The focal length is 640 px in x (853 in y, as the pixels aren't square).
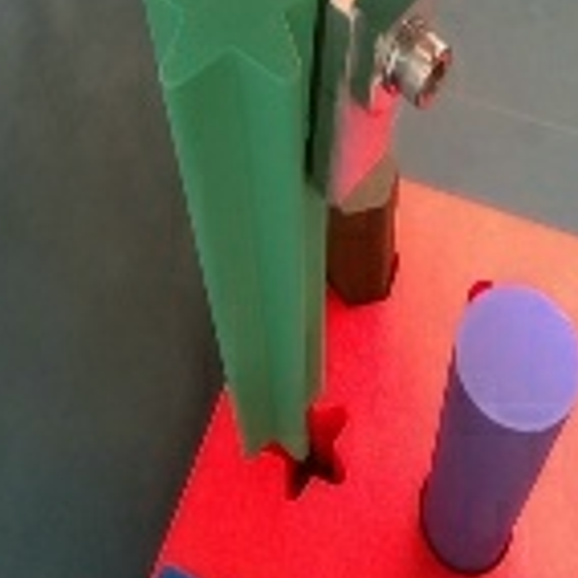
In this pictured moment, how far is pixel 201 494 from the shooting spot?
269mm

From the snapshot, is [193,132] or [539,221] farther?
[539,221]

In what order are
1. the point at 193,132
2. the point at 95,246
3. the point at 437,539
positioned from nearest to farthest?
the point at 193,132, the point at 437,539, the point at 95,246

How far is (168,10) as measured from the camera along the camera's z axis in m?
0.108

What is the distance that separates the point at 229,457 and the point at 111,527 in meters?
0.061

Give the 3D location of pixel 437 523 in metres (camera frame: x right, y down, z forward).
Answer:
(0.053, 0.063, 0.237)

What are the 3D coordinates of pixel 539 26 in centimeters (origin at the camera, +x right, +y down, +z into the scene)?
(16.7, -13.2, 42.6)

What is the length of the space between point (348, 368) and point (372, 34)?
0.620 ft

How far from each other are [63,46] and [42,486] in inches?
5.84

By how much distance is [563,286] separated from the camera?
11.47 inches

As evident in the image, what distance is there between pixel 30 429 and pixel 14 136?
9.5 centimetres

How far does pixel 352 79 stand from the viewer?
11.2 centimetres

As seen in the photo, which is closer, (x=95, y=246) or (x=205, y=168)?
(x=205, y=168)

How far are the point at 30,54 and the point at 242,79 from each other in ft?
0.690

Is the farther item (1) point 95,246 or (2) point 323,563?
(1) point 95,246

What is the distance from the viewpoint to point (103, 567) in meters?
0.281

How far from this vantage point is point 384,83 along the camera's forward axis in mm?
112

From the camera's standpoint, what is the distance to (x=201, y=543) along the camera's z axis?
26.0cm

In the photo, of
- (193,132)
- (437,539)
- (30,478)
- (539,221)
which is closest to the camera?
(193,132)

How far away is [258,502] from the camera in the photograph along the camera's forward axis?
0.265 meters

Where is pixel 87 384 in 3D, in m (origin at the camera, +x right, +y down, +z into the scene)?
(-0.090, 0.032, 0.283)

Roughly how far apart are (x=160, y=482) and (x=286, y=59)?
23.0cm

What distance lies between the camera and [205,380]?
320 millimetres
